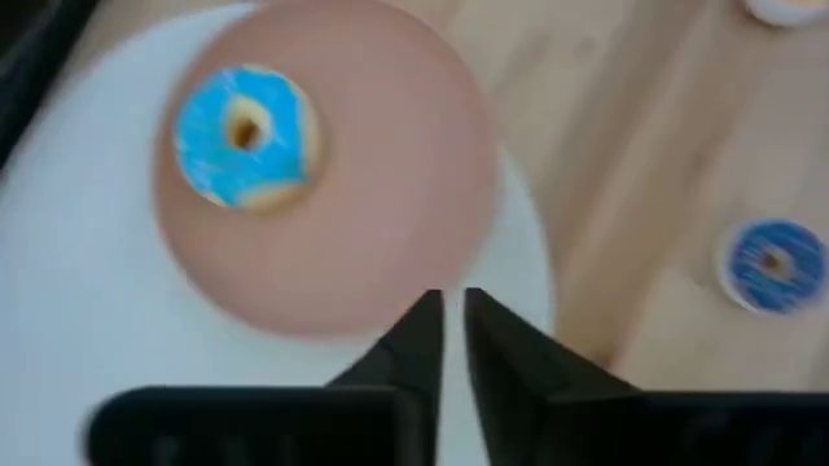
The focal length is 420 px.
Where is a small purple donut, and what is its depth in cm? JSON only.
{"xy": [771, 263], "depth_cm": 20.7}
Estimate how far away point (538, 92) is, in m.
0.24
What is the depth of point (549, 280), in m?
0.23
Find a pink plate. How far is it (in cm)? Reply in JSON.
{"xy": [376, 206], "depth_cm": 23.9}
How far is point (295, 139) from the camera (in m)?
0.22
